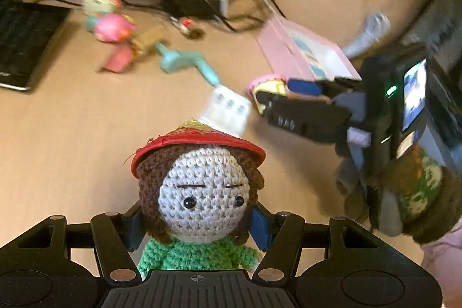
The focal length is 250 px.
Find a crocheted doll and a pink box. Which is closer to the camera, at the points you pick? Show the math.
Crocheted doll: at (198, 174), depth ≈ 10.8 cm
Pink box: at (295, 51), depth ≈ 35.2 cm
Comparison: 10.8 < 35.2
Closer to the camera: crocheted doll
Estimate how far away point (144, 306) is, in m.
0.05
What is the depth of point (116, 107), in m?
0.25
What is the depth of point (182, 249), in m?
0.12
